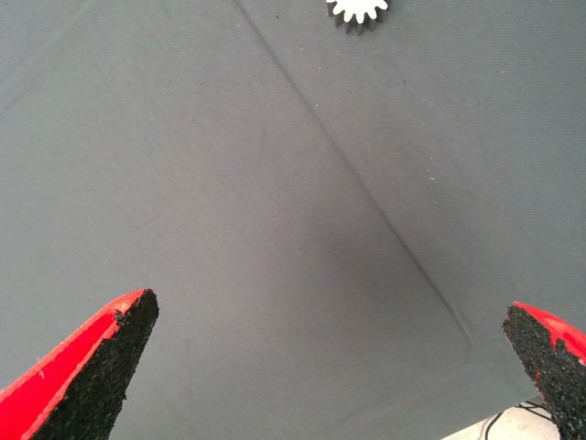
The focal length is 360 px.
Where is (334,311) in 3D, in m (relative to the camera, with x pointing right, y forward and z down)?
(0.028, 0.281, 0.069)

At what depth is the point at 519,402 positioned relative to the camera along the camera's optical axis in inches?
10.85

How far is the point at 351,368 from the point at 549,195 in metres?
0.195

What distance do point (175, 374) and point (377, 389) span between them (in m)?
0.175

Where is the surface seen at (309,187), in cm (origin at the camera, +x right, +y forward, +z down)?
(0.7, 26.4, -2.7)

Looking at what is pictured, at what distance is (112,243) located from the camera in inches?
11.55

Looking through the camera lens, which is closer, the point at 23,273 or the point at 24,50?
the point at 24,50

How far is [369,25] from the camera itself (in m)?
0.237

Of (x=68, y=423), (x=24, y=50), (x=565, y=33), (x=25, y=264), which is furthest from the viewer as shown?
(x=25, y=264)

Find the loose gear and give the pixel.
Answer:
(357, 12)

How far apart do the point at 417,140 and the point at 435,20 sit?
78mm

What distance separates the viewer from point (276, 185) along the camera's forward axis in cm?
26.7

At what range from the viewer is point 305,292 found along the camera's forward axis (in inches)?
11.05

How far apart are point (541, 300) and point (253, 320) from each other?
0.721 ft

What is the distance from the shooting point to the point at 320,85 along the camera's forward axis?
24.8cm

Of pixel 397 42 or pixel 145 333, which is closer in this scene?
pixel 145 333

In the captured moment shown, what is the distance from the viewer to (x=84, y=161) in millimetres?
282

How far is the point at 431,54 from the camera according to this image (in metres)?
0.237
